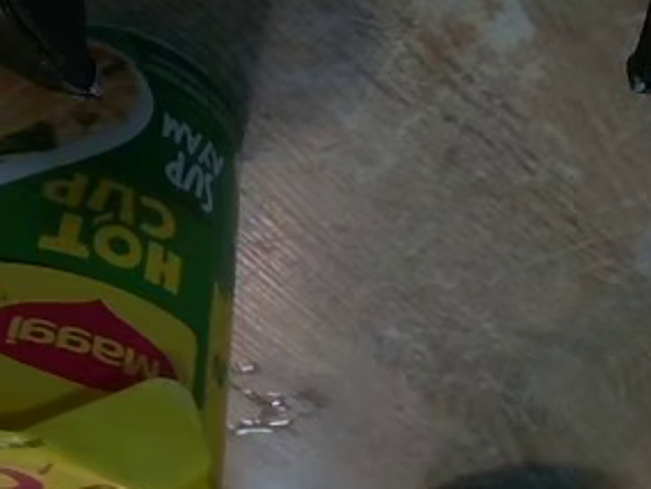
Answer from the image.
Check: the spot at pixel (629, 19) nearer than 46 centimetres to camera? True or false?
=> True.
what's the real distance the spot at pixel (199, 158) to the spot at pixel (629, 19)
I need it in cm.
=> Just about 9.8 centimetres.
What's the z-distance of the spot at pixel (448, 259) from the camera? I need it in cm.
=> It's roughly 26.8 centimetres from the lens.
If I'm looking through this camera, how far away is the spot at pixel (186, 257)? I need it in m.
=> It's roughly 0.178 metres from the lens.
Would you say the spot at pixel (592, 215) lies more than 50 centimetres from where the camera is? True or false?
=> False.
